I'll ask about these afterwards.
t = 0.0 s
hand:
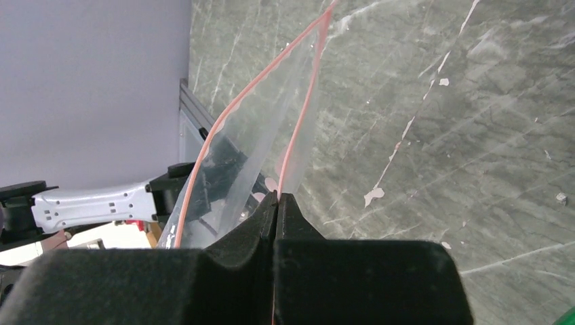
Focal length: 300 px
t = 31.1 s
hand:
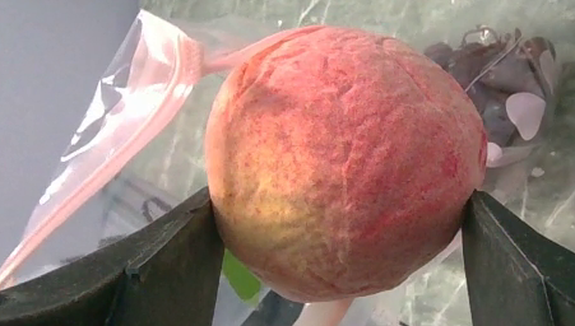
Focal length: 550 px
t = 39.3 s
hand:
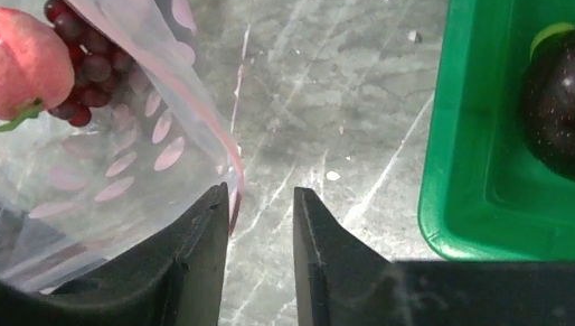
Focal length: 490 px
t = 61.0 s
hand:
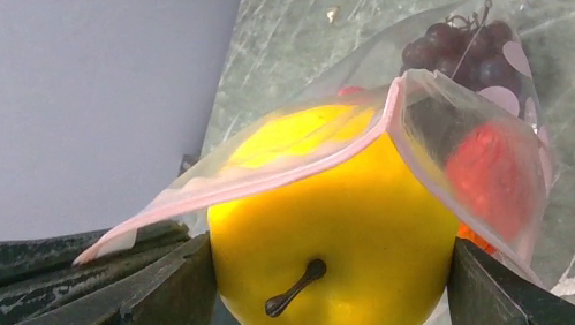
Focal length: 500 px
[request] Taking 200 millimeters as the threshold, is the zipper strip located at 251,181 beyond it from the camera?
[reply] No.
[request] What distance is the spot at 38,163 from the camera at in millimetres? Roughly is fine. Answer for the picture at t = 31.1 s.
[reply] 760 millimeters.
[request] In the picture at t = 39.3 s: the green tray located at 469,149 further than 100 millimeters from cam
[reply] Yes.
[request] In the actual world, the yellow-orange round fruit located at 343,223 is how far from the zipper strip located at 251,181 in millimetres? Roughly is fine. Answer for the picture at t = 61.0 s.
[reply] 26 millimeters.
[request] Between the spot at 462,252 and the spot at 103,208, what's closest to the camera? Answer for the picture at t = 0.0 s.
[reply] The spot at 462,252.
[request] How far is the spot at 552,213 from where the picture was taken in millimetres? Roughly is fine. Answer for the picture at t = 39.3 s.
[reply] 234 millimeters.
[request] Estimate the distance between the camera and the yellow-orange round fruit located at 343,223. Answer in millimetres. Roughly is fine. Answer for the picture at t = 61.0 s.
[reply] 127 millimeters.
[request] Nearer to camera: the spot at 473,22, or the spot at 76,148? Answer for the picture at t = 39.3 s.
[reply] The spot at 473,22.
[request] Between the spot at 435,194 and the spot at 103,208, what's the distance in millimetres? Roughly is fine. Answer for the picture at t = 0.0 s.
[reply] 458 millimeters.
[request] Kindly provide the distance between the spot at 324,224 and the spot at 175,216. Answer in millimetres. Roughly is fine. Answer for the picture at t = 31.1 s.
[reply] 32 millimeters.
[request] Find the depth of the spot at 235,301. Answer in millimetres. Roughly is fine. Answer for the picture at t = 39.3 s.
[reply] 351 millimeters.
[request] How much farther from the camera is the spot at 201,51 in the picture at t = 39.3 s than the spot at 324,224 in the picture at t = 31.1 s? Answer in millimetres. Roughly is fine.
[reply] 235 millimeters.
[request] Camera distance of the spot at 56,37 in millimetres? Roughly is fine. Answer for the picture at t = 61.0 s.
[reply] 598 millimeters.
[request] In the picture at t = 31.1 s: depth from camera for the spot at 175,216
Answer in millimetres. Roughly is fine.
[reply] 124 millimeters.
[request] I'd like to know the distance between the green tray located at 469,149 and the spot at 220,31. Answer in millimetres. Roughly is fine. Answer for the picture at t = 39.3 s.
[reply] 202 millimeters.
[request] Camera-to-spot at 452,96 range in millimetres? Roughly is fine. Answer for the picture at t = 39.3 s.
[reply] 198 millimeters.
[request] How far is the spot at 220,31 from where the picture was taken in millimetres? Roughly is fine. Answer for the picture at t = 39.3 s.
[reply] 343 millimeters.
